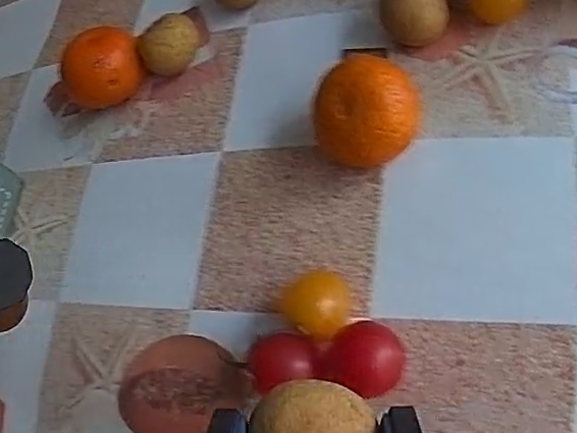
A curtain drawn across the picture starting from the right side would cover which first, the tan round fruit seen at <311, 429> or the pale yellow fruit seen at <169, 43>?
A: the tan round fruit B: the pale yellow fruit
A: the tan round fruit
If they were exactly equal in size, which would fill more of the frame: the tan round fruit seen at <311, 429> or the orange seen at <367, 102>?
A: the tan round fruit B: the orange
A: the tan round fruit
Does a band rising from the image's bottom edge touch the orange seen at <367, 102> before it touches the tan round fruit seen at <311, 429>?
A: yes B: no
B: no
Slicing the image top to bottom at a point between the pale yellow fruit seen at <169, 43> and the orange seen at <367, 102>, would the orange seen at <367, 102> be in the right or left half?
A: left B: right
B: right
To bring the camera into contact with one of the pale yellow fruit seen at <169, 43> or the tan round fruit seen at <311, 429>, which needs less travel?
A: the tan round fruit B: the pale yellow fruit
A: the tan round fruit
